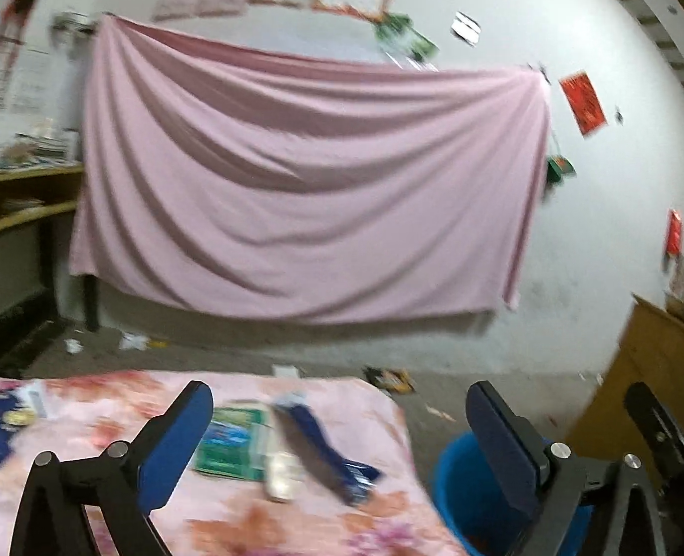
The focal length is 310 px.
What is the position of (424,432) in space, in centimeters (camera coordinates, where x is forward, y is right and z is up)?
(97.8, 30.3, -55.6)

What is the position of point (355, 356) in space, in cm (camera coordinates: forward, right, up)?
(129.1, 5.9, -33.6)

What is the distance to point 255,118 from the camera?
90.0cm

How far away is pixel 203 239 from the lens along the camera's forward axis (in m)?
0.947

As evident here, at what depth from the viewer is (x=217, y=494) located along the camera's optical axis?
0.638ft

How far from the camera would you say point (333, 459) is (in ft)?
0.799

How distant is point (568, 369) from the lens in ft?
5.134

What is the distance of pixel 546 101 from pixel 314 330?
4.813 feet

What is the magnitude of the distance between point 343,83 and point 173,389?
101.5 centimetres

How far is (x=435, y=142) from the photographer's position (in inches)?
39.55

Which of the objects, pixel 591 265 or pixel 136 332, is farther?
pixel 591 265

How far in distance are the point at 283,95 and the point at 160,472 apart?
1.058m

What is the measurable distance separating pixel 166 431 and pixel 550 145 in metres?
1.599

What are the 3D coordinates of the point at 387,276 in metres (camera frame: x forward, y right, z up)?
(1.092, 0.165, 0.007)

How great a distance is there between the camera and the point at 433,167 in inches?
41.01

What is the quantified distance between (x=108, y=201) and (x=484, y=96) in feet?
4.822

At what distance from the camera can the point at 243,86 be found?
0.833m

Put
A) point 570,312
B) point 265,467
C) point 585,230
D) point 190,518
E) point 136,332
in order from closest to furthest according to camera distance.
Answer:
1. point 190,518
2. point 265,467
3. point 136,332
4. point 585,230
5. point 570,312

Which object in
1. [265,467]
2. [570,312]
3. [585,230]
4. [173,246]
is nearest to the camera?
[265,467]

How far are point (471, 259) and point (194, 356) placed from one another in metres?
1.173

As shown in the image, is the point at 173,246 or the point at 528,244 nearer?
the point at 173,246

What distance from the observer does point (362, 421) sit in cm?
32.3

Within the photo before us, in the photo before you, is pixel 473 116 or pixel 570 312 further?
pixel 570 312
